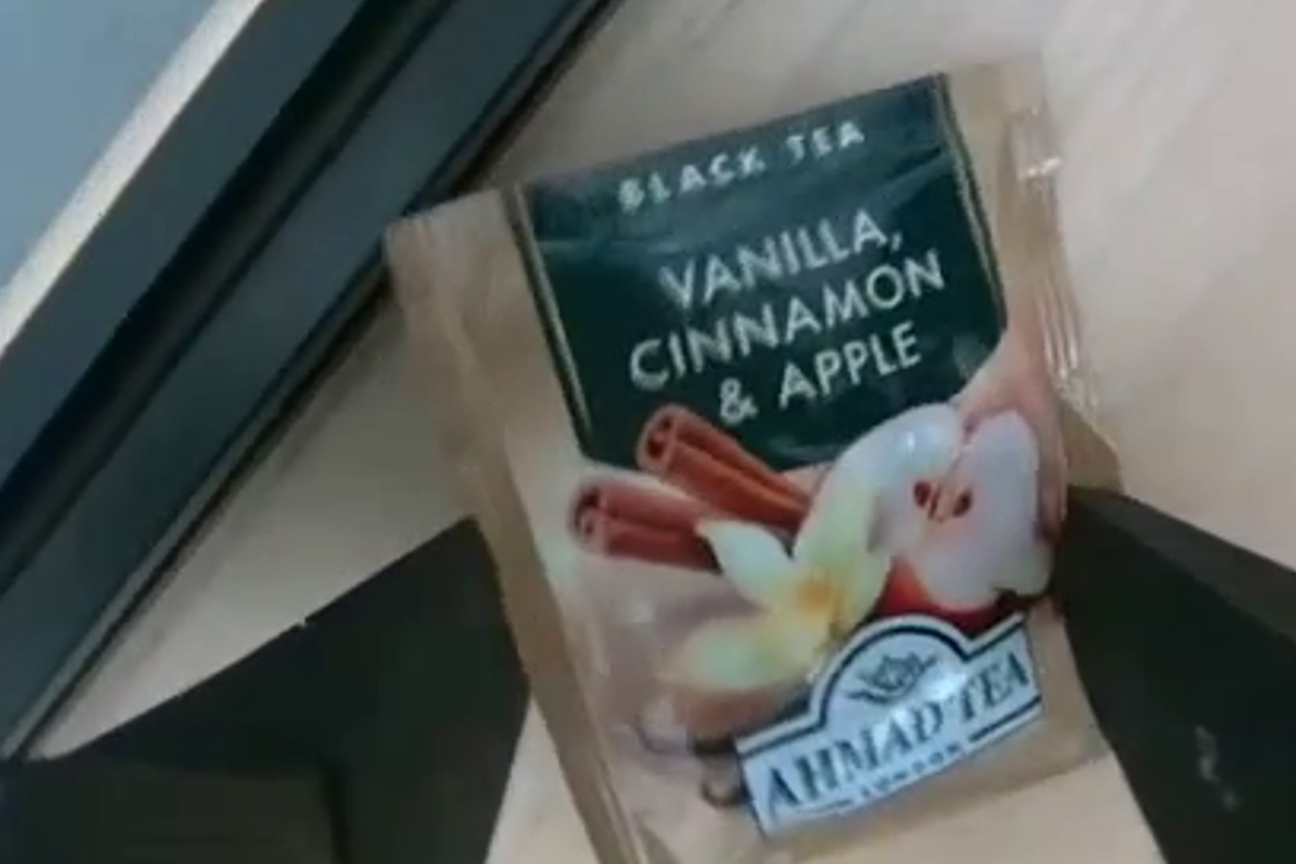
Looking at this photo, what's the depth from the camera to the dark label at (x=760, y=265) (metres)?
Roughly 0.08 m.
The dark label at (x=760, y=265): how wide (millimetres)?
Roughly 37 mm.
